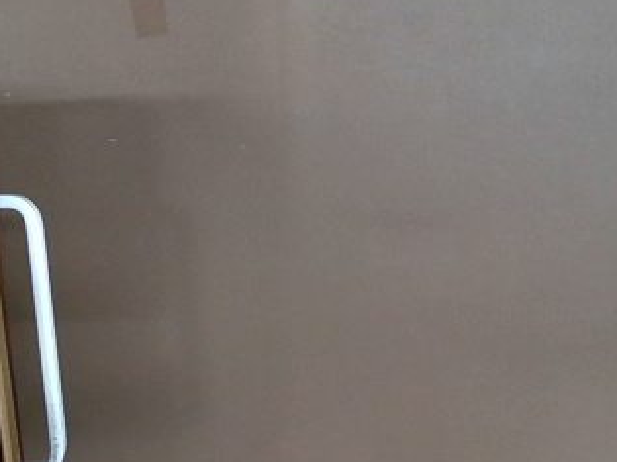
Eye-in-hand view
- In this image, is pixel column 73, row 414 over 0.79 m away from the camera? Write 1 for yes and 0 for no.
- 0
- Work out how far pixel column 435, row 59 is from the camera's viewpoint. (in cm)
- 58.2 cm
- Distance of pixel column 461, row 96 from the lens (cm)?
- 58.8 cm
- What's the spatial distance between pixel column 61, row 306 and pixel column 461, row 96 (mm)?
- 343 mm
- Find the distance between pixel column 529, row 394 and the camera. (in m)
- 0.630 m
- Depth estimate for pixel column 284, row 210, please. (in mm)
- 582 mm
